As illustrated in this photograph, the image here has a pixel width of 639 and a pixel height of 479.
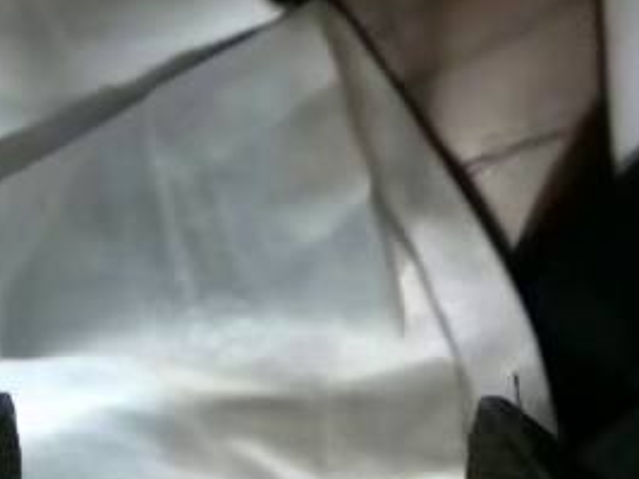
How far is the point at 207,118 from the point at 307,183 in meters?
0.015

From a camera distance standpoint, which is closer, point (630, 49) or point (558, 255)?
point (630, 49)

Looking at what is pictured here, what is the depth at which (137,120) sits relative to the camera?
0.325 ft

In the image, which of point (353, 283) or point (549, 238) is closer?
point (353, 283)

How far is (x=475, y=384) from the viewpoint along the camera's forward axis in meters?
0.129

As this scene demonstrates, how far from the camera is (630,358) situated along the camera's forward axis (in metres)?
0.112

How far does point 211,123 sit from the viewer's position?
96mm

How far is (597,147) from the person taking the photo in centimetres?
11.2

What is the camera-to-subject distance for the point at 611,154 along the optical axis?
4.18 inches

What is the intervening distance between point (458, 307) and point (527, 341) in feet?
0.041

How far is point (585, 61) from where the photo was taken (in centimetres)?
10.3

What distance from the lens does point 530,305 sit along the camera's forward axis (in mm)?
123

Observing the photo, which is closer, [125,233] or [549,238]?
[125,233]

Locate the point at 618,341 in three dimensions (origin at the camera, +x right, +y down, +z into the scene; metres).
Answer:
(0.041, 0.014, 0.112)

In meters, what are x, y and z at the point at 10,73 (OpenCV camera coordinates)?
(-0.041, -0.022, 0.098)

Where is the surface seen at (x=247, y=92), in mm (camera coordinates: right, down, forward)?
(-9, -18, 94)

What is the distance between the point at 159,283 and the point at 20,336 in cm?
2.3

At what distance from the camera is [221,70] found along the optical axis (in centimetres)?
9.4

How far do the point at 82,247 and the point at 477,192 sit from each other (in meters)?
0.058

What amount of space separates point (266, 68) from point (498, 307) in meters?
0.054
